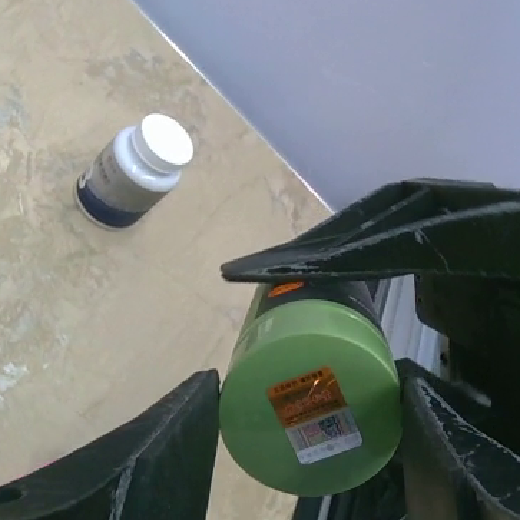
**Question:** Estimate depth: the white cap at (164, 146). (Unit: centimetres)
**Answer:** approximately 36.5 centimetres

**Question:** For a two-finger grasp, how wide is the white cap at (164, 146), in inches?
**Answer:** approximately 1.5 inches

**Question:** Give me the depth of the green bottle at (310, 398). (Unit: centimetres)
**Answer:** approximately 14.4 centimetres

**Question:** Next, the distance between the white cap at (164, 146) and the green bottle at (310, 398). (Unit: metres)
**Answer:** approximately 0.276 metres

